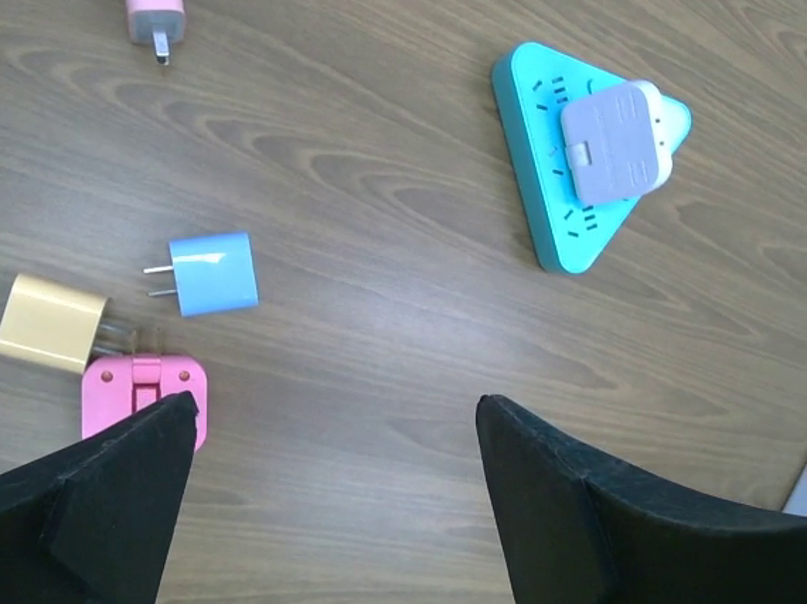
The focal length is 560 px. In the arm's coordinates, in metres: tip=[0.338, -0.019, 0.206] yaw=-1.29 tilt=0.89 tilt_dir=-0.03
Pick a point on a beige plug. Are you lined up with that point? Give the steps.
Beige plug: at (50, 327)
Spot straight below the gripper: (236, 353)
Offset right in the picture ≈ -0.095 m
Offset up in the picture ≈ 0.018 m
Picture right, in the arm's axes = (cos(yaw), sin(yaw)) = (cos(-1.29), sin(-1.29)) = (0.277, -0.961)
Picture up, in the arm's axes = (-sin(yaw), cos(yaw)) = (0.961, 0.277)
Move = offset right * picture right + offset up * picture up = -0.095 * (0.277, -0.961) + 0.018 * (0.961, 0.277) = (-0.009, 0.096) m
New position = tip + move = (0.338, -0.019) + (-0.009, 0.096) = (0.329, 0.077) m
Length of the move = sqrt((-0.009)^2 + 0.096^2) = 0.096 m
Lined up (within 0.02 m)? 0.096 >= 0.02, so no
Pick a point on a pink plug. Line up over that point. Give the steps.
Pink plug: at (157, 20)
Spot straight below the gripper: (236, 353)
Offset right in the picture ≈ -0.041 m
Offset up in the picture ≈ 0.169 m
Picture right, in the arm's axes = (cos(yaw), sin(yaw)) = (cos(-1.29), sin(-1.29)) = (0.277, -0.961)
Picture up, in the arm's axes = (-sin(yaw), cos(yaw)) = (0.961, 0.277)
Move = offset right * picture right + offset up * picture up = -0.041 * (0.277, -0.961) + 0.169 * (0.961, 0.277) = (0.151, 0.086) m
New position = tip + move = (0.338, -0.019) + (0.151, 0.086) = (0.489, 0.067) m
Length of the move = sqrt(0.151^2 + 0.086^2) = 0.174 m
Lined up already (within 0.02 m)? 0.174 >= 0.02, so no
